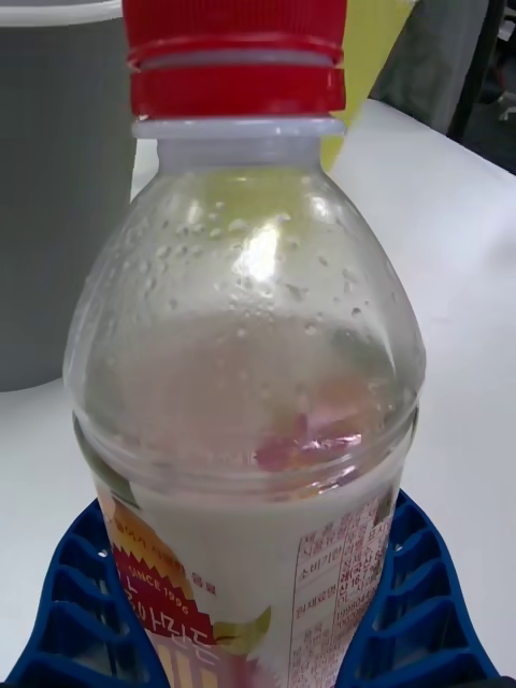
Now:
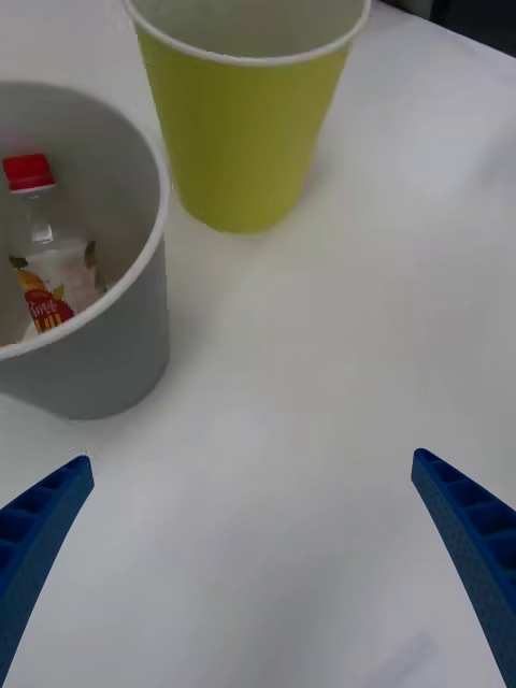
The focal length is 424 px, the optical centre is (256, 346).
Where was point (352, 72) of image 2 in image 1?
[372, 146]
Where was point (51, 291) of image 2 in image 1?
out of view
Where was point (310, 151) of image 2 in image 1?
[332, 150]
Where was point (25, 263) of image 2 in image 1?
out of view
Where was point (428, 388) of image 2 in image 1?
[440, 450]
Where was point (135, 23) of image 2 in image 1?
out of view
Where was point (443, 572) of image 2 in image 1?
out of view
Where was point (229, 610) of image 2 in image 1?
out of view
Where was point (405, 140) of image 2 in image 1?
[421, 206]
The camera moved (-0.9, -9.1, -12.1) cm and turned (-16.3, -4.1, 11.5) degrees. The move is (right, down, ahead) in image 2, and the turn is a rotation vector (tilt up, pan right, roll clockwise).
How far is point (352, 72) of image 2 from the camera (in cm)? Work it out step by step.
Match in image 1: (372, 146)
Lens distortion: small
Without the rotation = (372, 146) rotated by (16.3, 4.1, -11.5) degrees = (368, -66)
Disparity in y = -66 − 72 = -138 px
Pixels from centre = -66 − 346 = -412 px
Depth = (focal length × move down − pixels from centre × move ahead) ÷ disparity = (424 × (-9.1) − (-412) × (-12.1)) ÷ (-138) = (-3858.4 − 4985.2) ÷ (-138) = -8843.6 ÷ (-138) = 64.1 cm
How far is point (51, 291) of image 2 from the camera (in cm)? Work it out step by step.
Match in image 1: out of view, so can't triangulate
Depth by eye ≈ 32.8 cm
